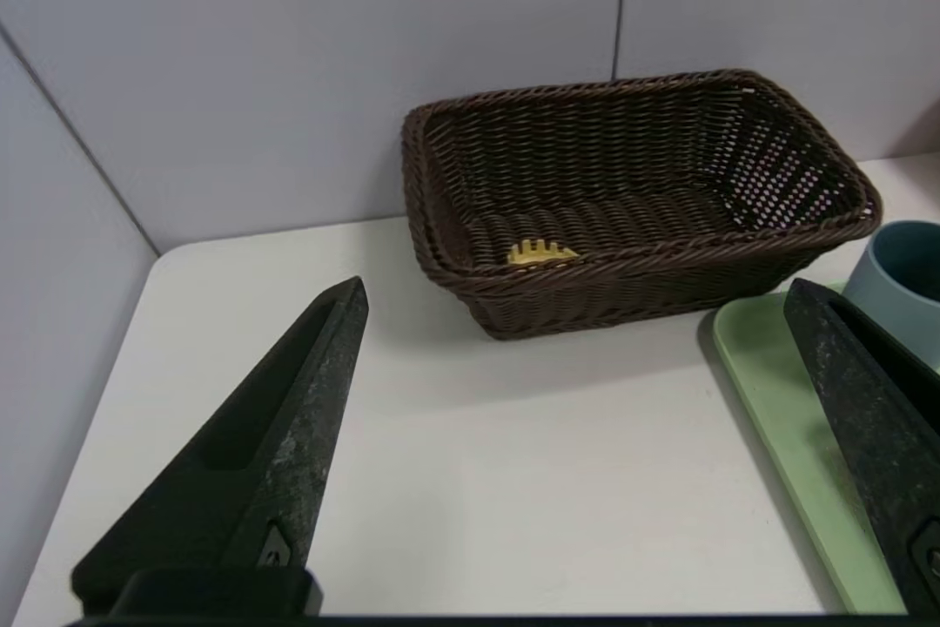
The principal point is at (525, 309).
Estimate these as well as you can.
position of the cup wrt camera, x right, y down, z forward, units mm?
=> 248, -17, 339
